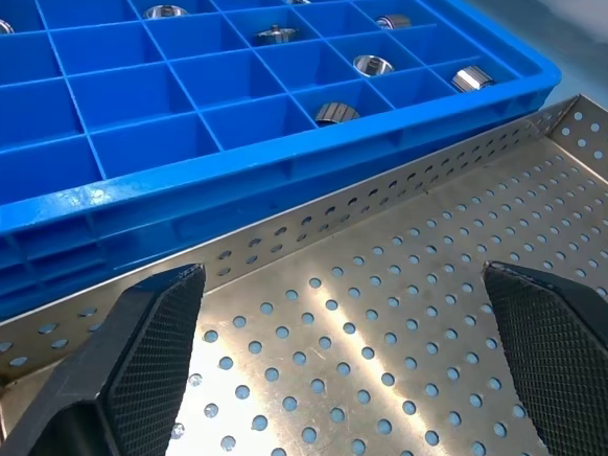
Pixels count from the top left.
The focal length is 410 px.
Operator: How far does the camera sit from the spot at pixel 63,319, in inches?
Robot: 6.3
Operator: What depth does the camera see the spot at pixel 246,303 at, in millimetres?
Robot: 212
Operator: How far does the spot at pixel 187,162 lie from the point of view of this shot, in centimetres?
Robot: 17.8
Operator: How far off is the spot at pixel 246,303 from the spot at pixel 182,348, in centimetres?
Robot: 12.8
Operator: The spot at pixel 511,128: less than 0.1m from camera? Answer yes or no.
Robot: No.
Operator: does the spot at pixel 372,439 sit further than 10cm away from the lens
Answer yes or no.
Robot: Yes.
